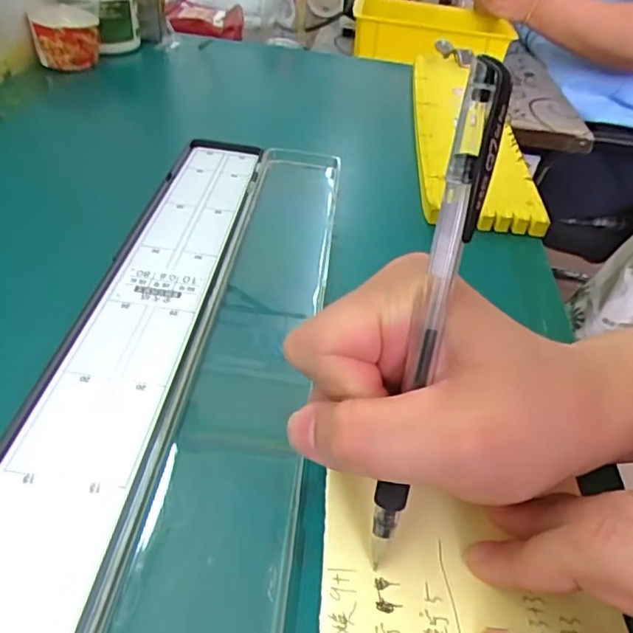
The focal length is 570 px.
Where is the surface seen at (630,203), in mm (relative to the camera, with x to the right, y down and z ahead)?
(576, -208, 1053)

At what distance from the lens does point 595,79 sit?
941mm

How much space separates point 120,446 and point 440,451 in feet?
0.406

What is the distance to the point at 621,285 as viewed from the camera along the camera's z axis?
41.36 inches

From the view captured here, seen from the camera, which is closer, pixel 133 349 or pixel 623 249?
pixel 133 349

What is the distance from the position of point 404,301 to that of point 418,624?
105 mm

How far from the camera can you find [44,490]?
0.666ft

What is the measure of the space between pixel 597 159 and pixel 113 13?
811 millimetres

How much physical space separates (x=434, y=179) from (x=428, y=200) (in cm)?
3.0

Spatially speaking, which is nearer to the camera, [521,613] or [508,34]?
[521,613]

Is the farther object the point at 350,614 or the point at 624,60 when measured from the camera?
the point at 624,60

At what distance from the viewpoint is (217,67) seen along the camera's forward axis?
2.101ft

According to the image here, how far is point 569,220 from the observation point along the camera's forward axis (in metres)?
1.095

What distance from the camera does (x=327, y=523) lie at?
207mm

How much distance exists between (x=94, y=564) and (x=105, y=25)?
512mm

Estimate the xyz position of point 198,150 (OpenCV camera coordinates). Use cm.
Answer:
(-8.5, -12.0, 41.4)

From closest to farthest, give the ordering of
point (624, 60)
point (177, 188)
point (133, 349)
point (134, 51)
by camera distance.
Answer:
point (133, 349) → point (177, 188) → point (134, 51) → point (624, 60)

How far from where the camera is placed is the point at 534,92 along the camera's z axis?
2.759 feet

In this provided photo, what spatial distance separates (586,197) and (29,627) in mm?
1101

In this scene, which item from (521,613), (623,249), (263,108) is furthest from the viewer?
(623,249)

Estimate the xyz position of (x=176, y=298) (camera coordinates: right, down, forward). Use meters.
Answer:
(-0.071, -0.009, 0.290)

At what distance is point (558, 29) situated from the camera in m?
0.880

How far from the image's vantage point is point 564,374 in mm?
186
